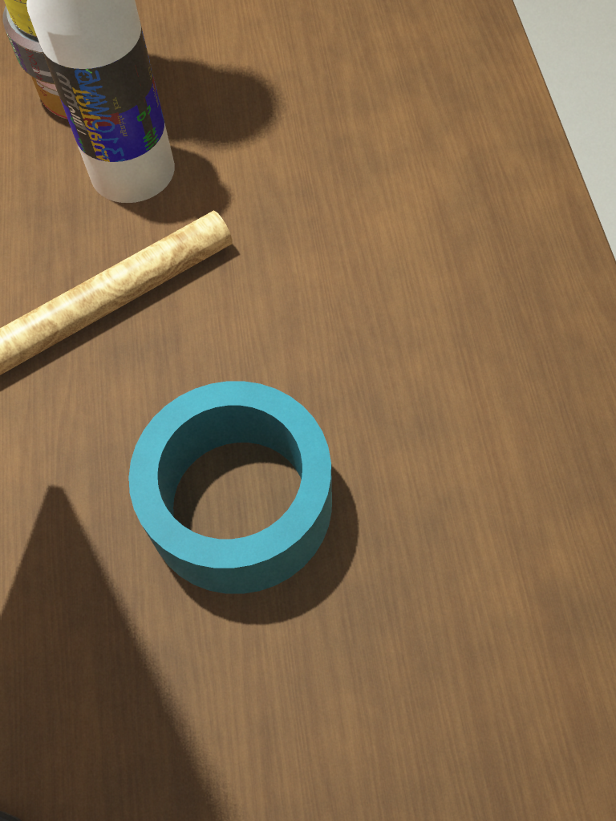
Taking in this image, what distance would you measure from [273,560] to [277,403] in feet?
0.283

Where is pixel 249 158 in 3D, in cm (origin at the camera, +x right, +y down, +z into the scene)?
(-4.2, -17.9, 61.1)

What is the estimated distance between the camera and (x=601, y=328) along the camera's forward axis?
1.763 feet

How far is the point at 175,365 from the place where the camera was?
0.536m

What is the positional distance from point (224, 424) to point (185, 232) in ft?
0.464

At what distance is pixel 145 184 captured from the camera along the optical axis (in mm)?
585

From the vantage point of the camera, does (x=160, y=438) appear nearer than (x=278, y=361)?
Yes

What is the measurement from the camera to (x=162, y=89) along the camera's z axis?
0.645 m

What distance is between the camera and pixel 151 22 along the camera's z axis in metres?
0.679

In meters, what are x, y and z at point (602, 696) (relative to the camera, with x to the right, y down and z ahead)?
(0.150, 0.146, 0.438)

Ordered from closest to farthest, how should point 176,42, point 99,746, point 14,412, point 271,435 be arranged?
point 99,746, point 271,435, point 14,412, point 176,42

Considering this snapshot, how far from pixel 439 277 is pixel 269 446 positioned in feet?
0.531

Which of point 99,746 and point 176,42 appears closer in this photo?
point 99,746

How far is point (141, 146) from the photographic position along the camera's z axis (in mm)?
557

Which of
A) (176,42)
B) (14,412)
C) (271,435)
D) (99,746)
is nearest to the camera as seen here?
(99,746)

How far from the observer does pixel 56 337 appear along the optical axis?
531 millimetres

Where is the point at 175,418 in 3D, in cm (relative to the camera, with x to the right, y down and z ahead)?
(-7.2, 0.5, 46.5)

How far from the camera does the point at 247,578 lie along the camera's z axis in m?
0.445

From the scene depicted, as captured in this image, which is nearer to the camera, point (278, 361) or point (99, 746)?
point (99, 746)

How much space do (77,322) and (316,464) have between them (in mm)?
188

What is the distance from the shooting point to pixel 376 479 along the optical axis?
1.628 feet

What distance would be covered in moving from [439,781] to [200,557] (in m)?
0.161

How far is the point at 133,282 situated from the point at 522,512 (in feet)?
0.899
